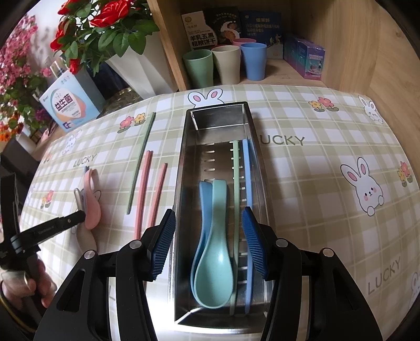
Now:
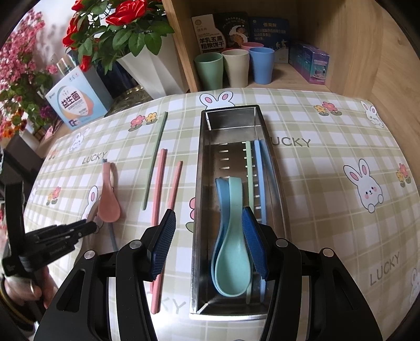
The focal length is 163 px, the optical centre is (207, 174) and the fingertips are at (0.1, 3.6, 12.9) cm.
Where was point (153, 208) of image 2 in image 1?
[137, 212]
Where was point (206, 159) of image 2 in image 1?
[189, 161]
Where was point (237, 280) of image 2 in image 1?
[219, 290]
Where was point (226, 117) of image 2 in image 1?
[213, 116]
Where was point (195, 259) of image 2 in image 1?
[172, 267]
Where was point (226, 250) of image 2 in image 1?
[207, 258]
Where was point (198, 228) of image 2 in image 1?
[176, 235]
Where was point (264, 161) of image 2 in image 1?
[253, 162]
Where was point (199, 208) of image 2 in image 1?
[178, 214]
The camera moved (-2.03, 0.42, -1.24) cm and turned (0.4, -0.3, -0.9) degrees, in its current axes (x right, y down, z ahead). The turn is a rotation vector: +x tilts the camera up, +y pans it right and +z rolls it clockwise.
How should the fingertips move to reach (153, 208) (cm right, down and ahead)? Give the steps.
Same point in image 1: (137, 212)
Lens distortion: too large to triangulate
Estimated depth ≈ 21.8 cm
Right of the camera ≈ -7.6 cm
Down from the camera ≈ 4.9 cm
From the fingertips = (right, down, depth) − fingertips = (-7.6, 4.9, 21.8) − (0.1, 3.6, 12.9) = (-7.7, 1.3, 8.9) cm
Is that point where the fingertips would close? no
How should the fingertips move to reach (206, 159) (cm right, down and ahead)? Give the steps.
Same point in image 1: (189, 161)
Lens distortion: small
Without the rotation = (189, 161) rotated by (-0.4, 0.3, 0.9) degrees = (190, 162)
Disparity in x = 190 − 206 = -16 px
Pixels from centre = 190 − 207 = -17 px
Depth = (focal length × move right − pixels from centre × move ahead) ÷ disparity = (163 × (-2.03) − (-17) × (-1.24)) ÷ (-16) = (-330.89 − 21.08) ÷ (-16) = -351.97 ÷ (-16) = 22.0 cm
Right of the camera = (x − centre x) × depth ÷ focal length = (206 − 207) × 22.0 ÷ 163 = -0.1 cm
Down from the camera = (y − centre y) × depth ÷ focal length = (159 − 174) × 22.0 ÷ 163 = -2.0 cm
From the fingertips = (right, down, depth) − fingertips = (-0.1, -2.0, 22.0) − (0.1, 3.6, 12.9) = (-0.2, -5.6, 9.1) cm
Is that point where the fingertips would close? no
